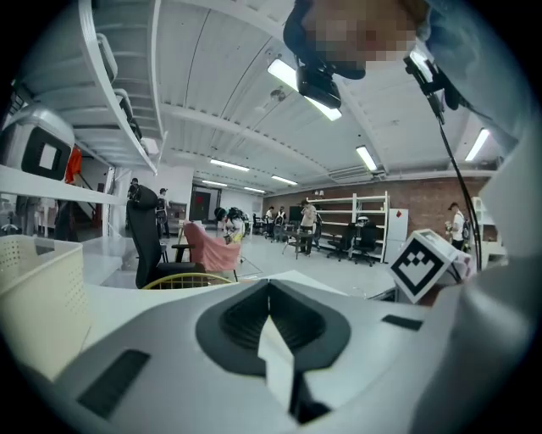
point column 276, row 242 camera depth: 16 ft
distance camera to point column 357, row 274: 7 ft
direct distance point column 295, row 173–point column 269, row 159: 4 ft
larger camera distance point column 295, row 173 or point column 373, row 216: point column 295, row 173
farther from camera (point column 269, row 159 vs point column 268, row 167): point column 268, row 167
